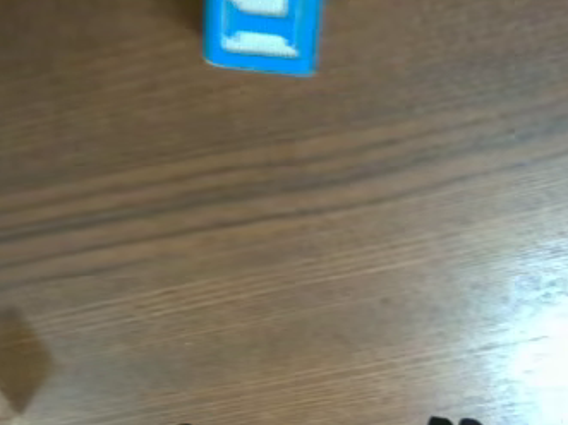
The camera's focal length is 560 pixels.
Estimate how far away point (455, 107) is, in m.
0.199
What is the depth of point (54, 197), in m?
0.210
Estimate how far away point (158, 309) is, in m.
0.225
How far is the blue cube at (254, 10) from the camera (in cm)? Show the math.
Physical span ≈ 3.3 cm
Opposite edges: (205, 5), (320, 17)
Span in pixels = √((320 - 205)² + (17 - 5)²) = 116 px
Depth = focal length × physical span / span in pixels = 560 × 3.3 / 116 = 15.9 cm
